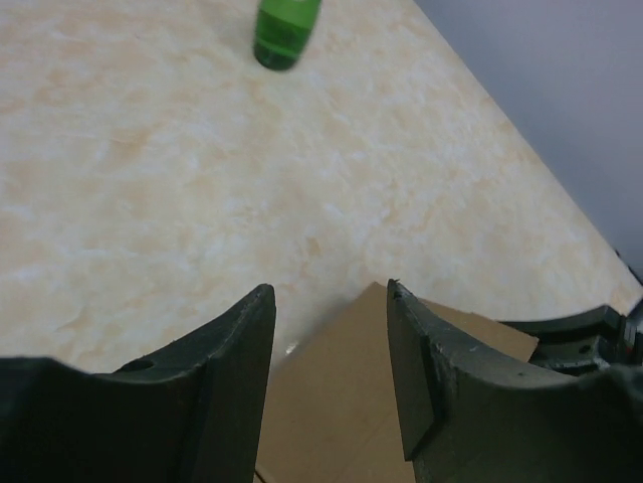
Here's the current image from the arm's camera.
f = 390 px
> Between the spot at pixel [599, 211] and the spot at pixel [222, 280], what's closest to the camera? Answer in JSON.
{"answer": "spot at pixel [222, 280]"}
> Q: distance between the spot at pixel [599, 211] and the spot at pixel [23, 462] (millimeters)? Answer in JSON.
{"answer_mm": 754}
> please estimate depth for the spot at pixel [23, 462]
In millimeters, please. Answer in JSON.
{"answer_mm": 34}
> Need the closer of the spot at pixel [386, 194] and the spot at pixel [51, 129] to the camera. Answer in JSON.
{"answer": "spot at pixel [51, 129]"}
> What's the range from the camera to the spot at pixel [419, 252] (millimeters)? Answer in JSON.
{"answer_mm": 452}
> Checking: how far is the spot at pixel [267, 447] from my camera right now (millimeters)? Answer in JSON.
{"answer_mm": 247}
> What's the distance between the spot at pixel [419, 252] and the spot at pixel [222, 280] (millimeters)? Answer in JSON.
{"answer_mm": 224}
> What's the straight distance from the spot at pixel [267, 447] over to the spot at pixel [51, 129] (millimeters)? Answer in JSON.
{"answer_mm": 341}
